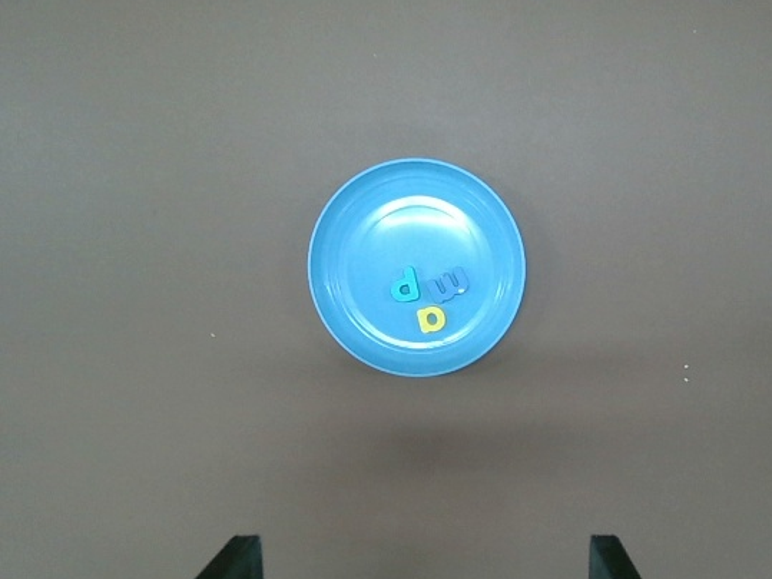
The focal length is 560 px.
the blue plate seen at x=416, y=251 relative to gripper - 3 cm to the left, 11 cm up, 36 cm forward
